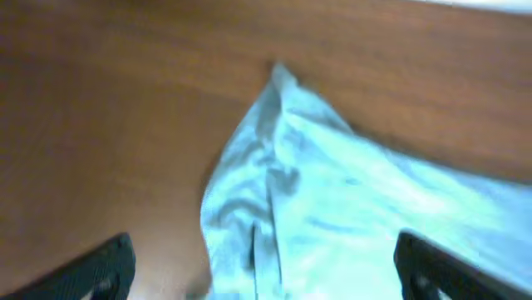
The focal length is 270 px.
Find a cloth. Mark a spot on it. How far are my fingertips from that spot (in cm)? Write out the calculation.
Where the fingertips would meet: pixel (264, 246), depth: about 9.5 cm
Cloth: pixel (314, 196), depth: about 29.2 cm
Ahead = object depth - fingertip depth = 29.2 - 9.5 = 19.7 cm
Right of the fingertips: about 5.2 cm
Down from the fingertips: about 1.5 cm
Total distance = sqrt(ahead^2 + right^2 + down^2) = sqrt(19.7^2 + 5.2^2 + 1.5^2) = 20.4 cm
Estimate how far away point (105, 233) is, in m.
0.33
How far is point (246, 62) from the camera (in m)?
0.31
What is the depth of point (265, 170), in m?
0.30
